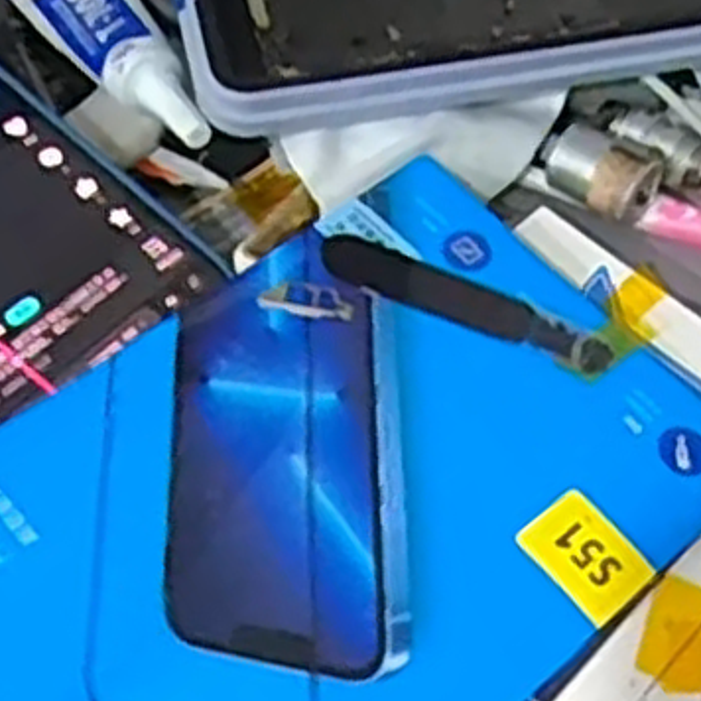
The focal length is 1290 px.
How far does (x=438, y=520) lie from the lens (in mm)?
269

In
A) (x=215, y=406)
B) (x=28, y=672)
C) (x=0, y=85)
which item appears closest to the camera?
(x=28, y=672)

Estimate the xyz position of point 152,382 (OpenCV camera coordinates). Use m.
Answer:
(-0.043, 0.007, 0.286)

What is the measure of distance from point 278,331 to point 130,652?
0.255 ft

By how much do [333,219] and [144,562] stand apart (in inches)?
3.71

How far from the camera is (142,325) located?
306 mm

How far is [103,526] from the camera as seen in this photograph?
0.879ft

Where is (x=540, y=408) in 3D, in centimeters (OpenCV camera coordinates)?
(4.2, 1.3, 28.3)

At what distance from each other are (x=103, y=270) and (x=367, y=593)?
0.338ft

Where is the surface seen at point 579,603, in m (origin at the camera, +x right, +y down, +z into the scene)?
(0.047, 0.051, 0.261)

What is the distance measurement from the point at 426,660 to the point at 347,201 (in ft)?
0.376

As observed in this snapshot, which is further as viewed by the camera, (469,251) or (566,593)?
(469,251)

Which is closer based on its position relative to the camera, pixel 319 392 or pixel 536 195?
pixel 319 392

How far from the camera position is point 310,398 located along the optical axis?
28.5cm

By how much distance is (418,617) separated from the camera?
258 mm

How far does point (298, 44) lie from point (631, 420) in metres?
0.128

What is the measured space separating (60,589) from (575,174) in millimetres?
160

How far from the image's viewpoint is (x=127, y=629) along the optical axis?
0.842ft

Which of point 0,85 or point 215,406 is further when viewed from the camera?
point 0,85

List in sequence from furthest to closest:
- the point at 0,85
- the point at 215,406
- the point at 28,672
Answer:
the point at 0,85, the point at 215,406, the point at 28,672

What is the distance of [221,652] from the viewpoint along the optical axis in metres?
0.254

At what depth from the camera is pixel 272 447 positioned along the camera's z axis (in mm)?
279

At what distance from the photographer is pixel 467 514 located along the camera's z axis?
0.885 feet
